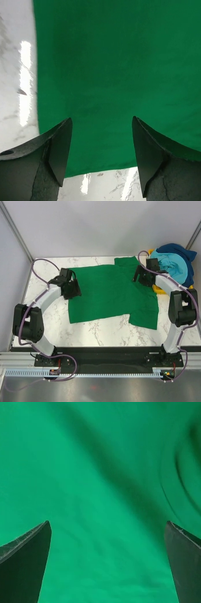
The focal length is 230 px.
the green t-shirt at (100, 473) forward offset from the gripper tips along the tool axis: 80 millimeters
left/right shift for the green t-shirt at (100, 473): 7 millimeters to the left
